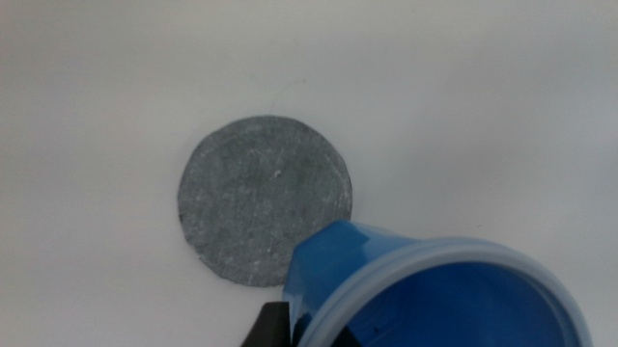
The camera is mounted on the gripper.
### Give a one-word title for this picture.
Coaster

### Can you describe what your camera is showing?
A blue cup with a pale rim is held in dark gripper fingers near a round grey disc on a white surface.

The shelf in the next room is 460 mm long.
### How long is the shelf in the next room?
The shelf in the next room is 460 mm long.

### What distance is the cup mat seen at column 263, row 212 from the camera at?
~219 millimetres.

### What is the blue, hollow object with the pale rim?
A cup

